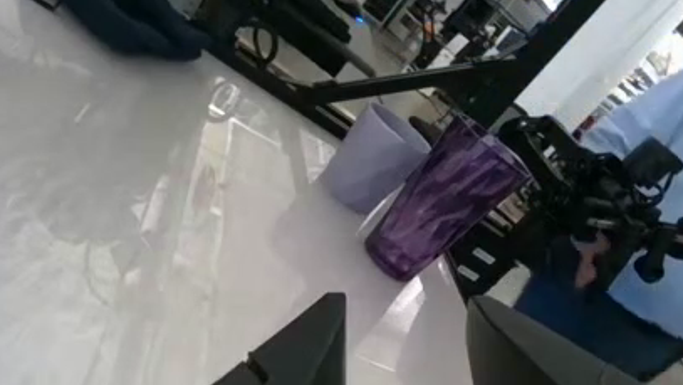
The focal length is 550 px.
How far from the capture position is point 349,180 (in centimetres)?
49.2

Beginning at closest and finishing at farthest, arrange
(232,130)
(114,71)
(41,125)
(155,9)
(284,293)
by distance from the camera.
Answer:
1. (41,125)
2. (284,293)
3. (114,71)
4. (232,130)
5. (155,9)

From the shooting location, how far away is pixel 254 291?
0.32 metres

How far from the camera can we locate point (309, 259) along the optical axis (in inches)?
14.80

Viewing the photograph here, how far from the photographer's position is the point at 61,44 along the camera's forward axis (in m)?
0.36

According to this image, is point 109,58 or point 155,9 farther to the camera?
point 155,9

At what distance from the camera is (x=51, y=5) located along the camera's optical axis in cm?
39.7

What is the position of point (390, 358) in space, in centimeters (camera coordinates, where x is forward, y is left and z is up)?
(35.8, -3.3, -11.1)

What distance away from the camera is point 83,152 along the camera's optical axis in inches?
11.89

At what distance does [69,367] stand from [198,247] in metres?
0.11

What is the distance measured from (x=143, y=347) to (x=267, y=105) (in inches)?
12.11

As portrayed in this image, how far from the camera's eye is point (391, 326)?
0.39m

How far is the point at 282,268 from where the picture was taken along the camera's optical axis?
0.35m

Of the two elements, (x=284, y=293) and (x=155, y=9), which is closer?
(x=284, y=293)

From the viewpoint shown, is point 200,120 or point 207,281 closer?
point 207,281

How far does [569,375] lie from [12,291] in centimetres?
22.3

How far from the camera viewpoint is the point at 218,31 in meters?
0.58

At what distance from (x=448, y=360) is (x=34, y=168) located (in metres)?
0.30

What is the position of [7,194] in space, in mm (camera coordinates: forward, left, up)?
(251, 152, -1)

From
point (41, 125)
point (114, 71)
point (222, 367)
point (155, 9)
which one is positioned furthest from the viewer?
point (155, 9)

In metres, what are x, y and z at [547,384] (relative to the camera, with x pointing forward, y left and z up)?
(0.068, -0.027, -0.025)

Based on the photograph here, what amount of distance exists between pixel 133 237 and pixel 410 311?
22.1 centimetres

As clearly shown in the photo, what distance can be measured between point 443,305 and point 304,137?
0.20 m
